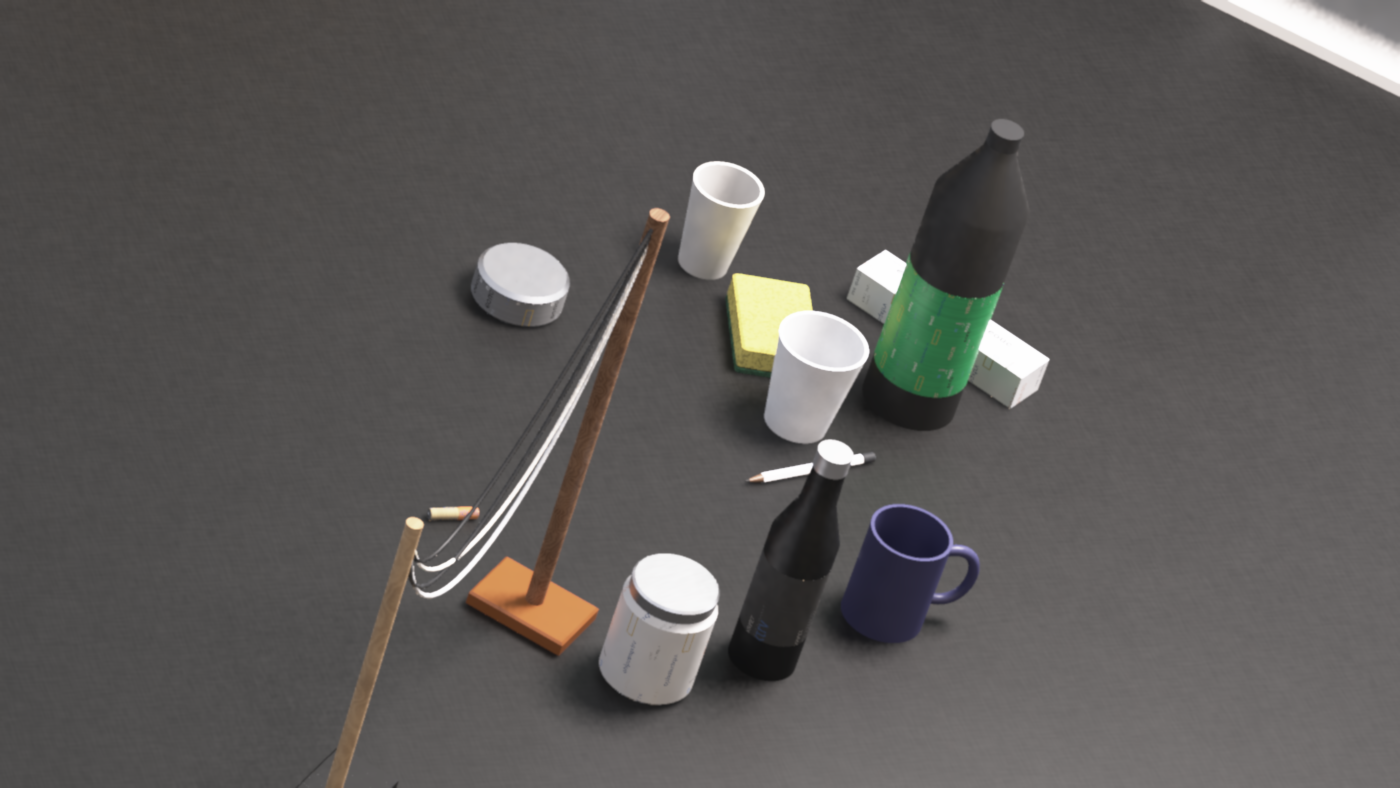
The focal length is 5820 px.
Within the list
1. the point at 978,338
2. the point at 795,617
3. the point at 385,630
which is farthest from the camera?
the point at 978,338

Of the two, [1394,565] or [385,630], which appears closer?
[385,630]

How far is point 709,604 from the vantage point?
4.812 m

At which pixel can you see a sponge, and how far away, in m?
(760, 319), 5.270 m

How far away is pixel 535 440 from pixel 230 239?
64.3 centimetres

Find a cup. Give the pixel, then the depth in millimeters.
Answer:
(717, 218), 5295 millimeters

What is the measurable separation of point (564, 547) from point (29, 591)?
0.489 meters

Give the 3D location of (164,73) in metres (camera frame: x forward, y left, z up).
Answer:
(5.375, 0.495, 0.296)

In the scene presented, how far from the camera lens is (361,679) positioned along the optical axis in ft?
14.958

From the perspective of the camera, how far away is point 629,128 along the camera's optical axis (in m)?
5.503

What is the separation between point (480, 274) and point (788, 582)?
517mm

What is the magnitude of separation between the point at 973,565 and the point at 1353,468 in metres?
0.532

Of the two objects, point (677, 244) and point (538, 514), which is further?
point (677, 244)

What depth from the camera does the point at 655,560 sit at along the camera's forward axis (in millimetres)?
4838

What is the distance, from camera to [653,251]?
4669 mm

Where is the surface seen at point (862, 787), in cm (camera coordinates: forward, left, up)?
(484.9, -13.5, -32.8)

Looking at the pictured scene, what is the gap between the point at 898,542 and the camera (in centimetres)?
502.7

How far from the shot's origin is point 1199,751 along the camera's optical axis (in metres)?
5.003

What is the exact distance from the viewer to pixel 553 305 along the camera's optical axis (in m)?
5.212
